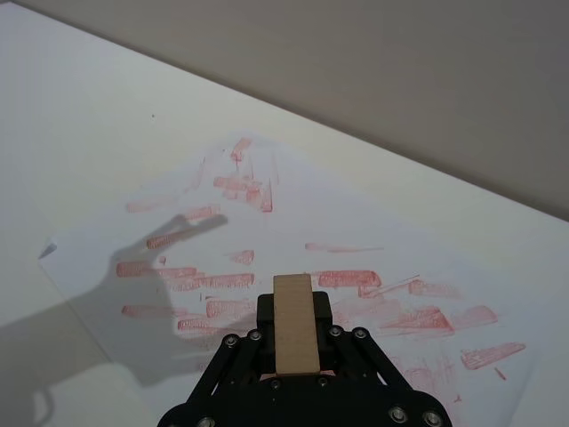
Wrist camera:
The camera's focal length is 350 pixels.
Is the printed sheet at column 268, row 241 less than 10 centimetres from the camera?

no

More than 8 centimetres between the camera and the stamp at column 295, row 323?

yes

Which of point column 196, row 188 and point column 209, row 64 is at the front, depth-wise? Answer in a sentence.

The nearer one is point column 196, row 188.

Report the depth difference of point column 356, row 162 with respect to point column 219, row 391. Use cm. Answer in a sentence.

My estimate is 20 centimetres.

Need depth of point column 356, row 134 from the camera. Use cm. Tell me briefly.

Approximately 35 centimetres.

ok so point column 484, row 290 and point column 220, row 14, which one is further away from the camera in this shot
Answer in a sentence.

Point column 220, row 14 lies farther out.

